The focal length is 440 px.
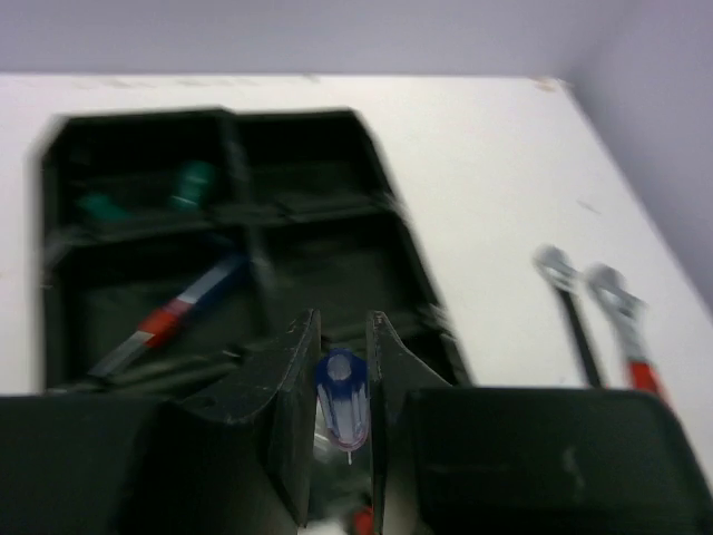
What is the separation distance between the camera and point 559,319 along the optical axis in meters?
0.504

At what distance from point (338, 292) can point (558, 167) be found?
402 millimetres

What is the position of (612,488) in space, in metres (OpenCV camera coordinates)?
(0.018, 0.015, 0.030)

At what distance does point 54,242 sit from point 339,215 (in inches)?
8.94

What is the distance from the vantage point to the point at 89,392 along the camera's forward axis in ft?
0.907

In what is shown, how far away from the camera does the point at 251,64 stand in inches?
21.14

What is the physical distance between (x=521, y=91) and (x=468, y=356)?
0.469m

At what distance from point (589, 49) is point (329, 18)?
45.1cm

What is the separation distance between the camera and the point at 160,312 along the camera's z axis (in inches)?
13.97

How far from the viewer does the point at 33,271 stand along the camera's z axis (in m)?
0.375

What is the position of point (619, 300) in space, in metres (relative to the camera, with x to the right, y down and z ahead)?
(0.316, 0.033, 0.524)

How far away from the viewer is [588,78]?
73.9cm

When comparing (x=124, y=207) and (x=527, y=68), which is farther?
(x=527, y=68)

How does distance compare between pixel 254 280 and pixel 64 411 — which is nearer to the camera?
pixel 64 411

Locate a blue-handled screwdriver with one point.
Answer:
[341, 396]

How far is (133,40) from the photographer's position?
46.9 cm

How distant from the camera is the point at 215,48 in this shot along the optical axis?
0.506 metres

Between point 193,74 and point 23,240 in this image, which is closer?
point 23,240
